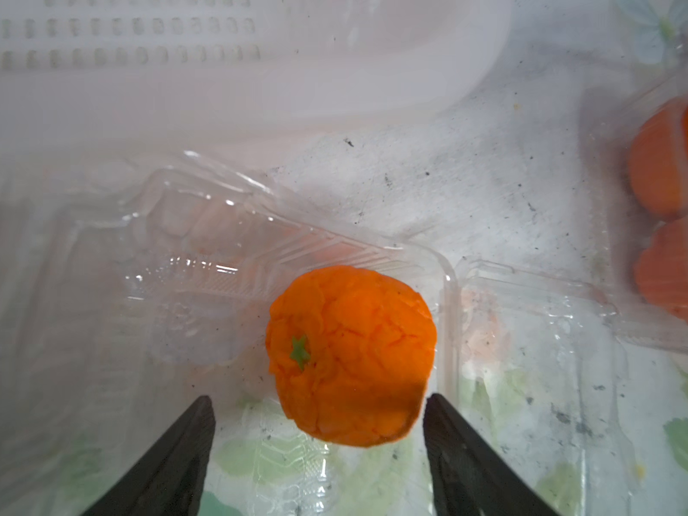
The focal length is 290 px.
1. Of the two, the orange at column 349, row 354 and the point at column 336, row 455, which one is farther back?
The point at column 336, row 455
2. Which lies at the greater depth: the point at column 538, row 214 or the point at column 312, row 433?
The point at column 538, row 214
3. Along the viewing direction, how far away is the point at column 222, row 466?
12.9 centimeters
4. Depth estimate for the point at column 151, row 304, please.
12.8 centimeters
